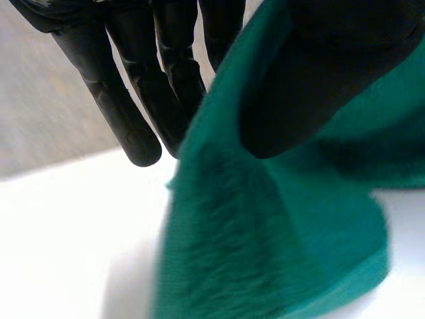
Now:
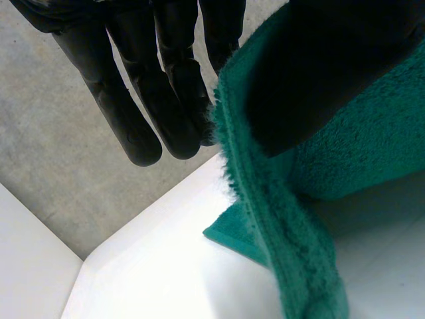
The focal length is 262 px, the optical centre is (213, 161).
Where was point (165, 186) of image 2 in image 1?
[100, 146]
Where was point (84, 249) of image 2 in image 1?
out of view
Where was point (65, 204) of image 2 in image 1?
out of view
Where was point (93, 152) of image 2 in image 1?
[21, 69]
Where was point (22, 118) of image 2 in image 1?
out of view
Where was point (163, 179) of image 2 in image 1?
[100, 137]
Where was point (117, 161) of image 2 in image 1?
[50, 93]
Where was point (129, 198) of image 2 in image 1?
[50, 143]
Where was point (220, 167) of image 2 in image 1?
hidden
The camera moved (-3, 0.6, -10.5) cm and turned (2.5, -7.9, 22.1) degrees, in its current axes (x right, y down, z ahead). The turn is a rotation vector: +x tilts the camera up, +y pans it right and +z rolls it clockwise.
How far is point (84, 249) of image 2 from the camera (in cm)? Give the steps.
Same point in image 1: out of view, so can't triangulate
Depth ≈ 67.5 cm
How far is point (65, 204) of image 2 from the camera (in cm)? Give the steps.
Same point in image 1: out of view, so can't triangulate
Depth ≈ 64.9 cm
